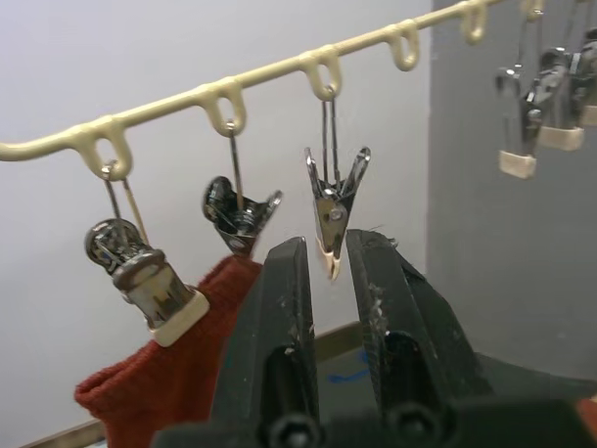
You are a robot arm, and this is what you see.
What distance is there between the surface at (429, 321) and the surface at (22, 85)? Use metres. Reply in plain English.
From the surface at (429, 321) to the surface at (22, 85) it is 0.668 m.
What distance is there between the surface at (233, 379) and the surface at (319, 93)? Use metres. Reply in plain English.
From the surface at (233, 379) to the surface at (319, 93) it is 0.151 m.
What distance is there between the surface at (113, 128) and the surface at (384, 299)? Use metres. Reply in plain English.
From the surface at (113, 128) to the surface at (384, 299) it is 0.127 m.
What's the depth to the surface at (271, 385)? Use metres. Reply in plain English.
The surface at (271, 385) appears at a camera distance of 0.063 m.
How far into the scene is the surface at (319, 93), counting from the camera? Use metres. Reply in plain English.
The estimated depth of the surface at (319, 93) from the camera is 0.186 m.
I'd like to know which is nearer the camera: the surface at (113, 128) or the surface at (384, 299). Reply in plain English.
Of the surface at (113, 128) and the surface at (384, 299), the one in front from the camera's view is the surface at (384, 299).
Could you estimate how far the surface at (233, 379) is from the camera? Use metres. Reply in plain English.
From the lens, the surface at (233, 379) is about 0.066 m away.
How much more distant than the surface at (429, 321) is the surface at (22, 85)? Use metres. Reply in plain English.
Compared with the surface at (429, 321), the surface at (22, 85) is farther from the lens by 0.476 m.
